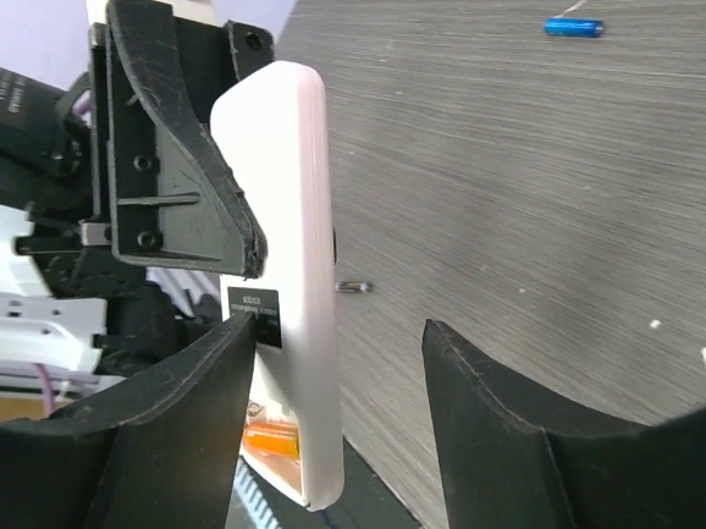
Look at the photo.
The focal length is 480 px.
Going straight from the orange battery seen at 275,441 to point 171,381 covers 0.065 meters.
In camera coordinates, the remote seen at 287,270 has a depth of 0.134 meters.
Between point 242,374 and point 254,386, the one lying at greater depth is point 254,386.
